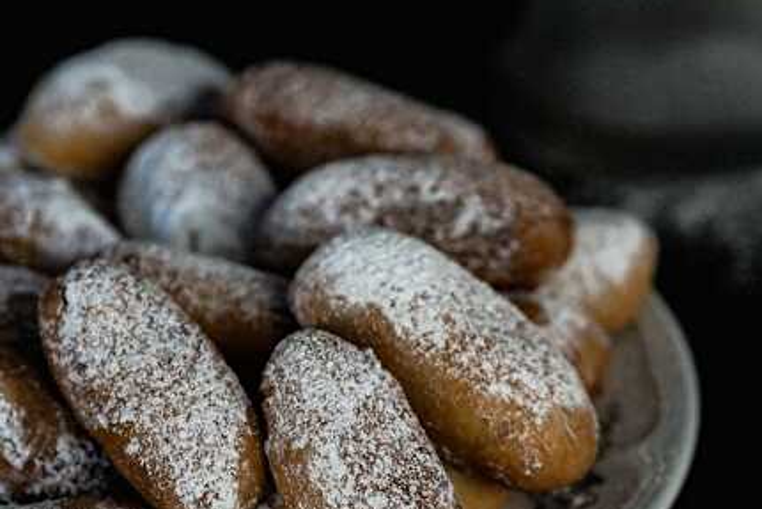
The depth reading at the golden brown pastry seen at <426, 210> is four hundred forty-seven millimetres.
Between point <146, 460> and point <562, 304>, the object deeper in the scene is point <562, 304>.
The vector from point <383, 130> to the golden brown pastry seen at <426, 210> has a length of fifty-one millimetres.
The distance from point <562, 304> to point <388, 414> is eighty-seven millimetres.
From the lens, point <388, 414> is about three hundred eighty-four millimetres away.
